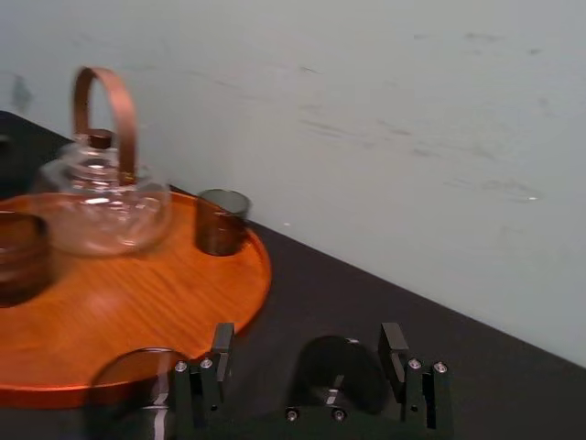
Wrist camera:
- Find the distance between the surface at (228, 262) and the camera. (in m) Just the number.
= 0.429
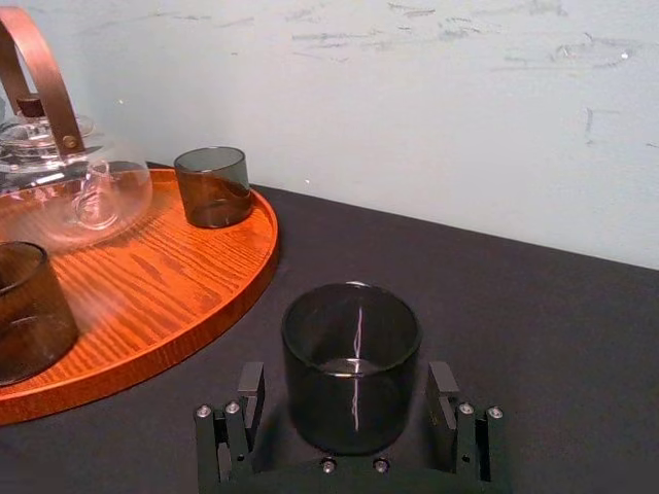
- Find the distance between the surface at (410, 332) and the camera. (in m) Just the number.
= 0.200
